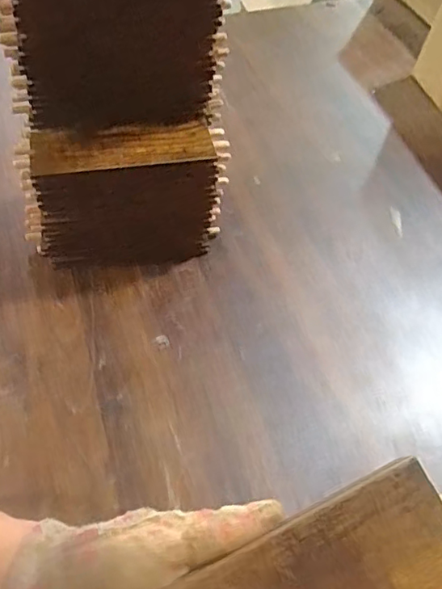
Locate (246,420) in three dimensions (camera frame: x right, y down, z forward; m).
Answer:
(0.021, 0.115, 0.508)

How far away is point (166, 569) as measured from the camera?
24.4cm

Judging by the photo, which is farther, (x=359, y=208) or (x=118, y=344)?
(x=359, y=208)

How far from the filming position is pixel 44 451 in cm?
45.6

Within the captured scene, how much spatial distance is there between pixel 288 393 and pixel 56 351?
22.7 cm

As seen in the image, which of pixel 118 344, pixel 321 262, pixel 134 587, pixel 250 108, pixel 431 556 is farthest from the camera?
pixel 250 108

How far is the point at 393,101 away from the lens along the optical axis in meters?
0.801

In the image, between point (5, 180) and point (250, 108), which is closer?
point (5, 180)

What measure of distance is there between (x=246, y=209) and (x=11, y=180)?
0.276 meters

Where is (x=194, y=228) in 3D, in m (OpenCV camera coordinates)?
(-0.031, -0.071, 0.570)

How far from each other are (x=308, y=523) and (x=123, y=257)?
0.380m

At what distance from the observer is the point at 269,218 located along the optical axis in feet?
2.103

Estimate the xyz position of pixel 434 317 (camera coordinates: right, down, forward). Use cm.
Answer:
(21.1, 2.2, 58.1)

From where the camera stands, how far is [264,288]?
1.922ft

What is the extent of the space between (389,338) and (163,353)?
225 mm

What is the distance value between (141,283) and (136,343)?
2.93 inches

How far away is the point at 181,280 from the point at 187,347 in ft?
0.264

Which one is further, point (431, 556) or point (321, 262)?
point (321, 262)

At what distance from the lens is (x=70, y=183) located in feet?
1.600

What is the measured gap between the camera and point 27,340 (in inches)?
20.61

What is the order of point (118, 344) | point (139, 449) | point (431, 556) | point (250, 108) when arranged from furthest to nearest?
point (250, 108) → point (118, 344) → point (139, 449) → point (431, 556)

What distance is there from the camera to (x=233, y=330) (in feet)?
1.823

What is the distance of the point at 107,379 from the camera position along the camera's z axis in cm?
50.3
